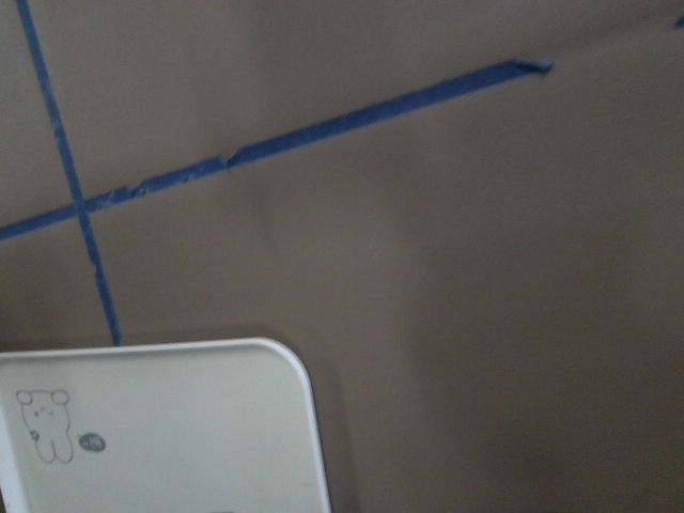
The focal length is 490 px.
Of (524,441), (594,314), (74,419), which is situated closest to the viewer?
(594,314)

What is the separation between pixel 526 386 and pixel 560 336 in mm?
35

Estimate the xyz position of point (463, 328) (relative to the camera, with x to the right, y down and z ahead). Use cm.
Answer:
(6.8, 4.2, 28.2)

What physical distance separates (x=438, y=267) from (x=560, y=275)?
0.209ft

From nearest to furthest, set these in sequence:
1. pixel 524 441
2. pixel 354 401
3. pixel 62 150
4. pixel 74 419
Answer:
pixel 524 441, pixel 354 401, pixel 62 150, pixel 74 419

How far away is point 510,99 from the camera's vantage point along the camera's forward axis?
0.836 ft

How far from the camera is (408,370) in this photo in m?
0.297

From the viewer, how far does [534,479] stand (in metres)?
0.281

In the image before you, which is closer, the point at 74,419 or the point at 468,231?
the point at 468,231

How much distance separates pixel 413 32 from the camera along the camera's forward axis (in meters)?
0.266

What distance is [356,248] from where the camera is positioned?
0.972 ft

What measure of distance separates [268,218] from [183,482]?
21.6 cm

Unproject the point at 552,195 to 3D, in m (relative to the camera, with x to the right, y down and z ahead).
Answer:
(0.108, -0.031, 0.255)

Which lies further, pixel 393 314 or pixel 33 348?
pixel 33 348

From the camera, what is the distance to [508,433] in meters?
0.283

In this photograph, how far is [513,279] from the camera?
0.269m

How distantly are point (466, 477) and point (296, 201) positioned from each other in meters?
0.195

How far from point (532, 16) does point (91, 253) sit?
0.329 meters

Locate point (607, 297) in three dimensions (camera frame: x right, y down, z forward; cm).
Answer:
(13.6, 2.2, 25.4)

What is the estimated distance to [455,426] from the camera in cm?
29.3

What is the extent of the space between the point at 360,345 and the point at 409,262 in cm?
6.2

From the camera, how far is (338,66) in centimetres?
28.2
